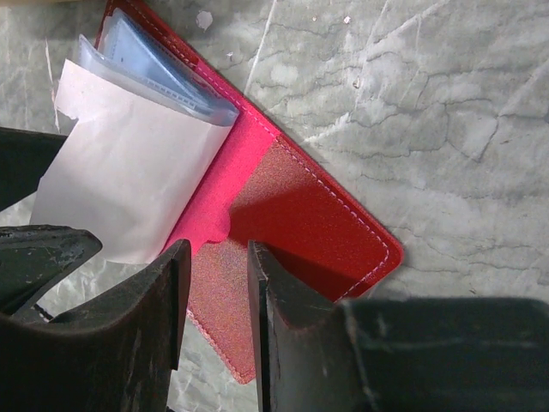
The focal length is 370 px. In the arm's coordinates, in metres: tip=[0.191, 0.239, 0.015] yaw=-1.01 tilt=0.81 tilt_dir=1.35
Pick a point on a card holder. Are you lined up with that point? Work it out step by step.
Card holder: at (268, 199)
Spot straight below the gripper: (236, 241)
Offset right in the picture ≈ 0.016 m
Offset up in the picture ≈ 0.021 m
Picture right, in the arm's axes = (cos(yaw), sin(yaw)) = (cos(-1.01), sin(-1.01)) = (0.532, -0.847)
Picture up, in the arm's axes = (-sin(yaw), cos(yaw)) = (0.847, 0.532)
Move = offset right · picture right + offset up · picture up = 0.016 · (0.532, -0.847) + 0.021 · (0.847, 0.532) = (0.026, -0.002) m
Target = tip + move = (0.191, 0.239) + (0.026, -0.002) = (0.217, 0.237) m
Length of the move = √(0.026² + (-0.002)²) = 0.026 m
Lined up (within 0.02 m)? 0.026 ≥ 0.02, so no
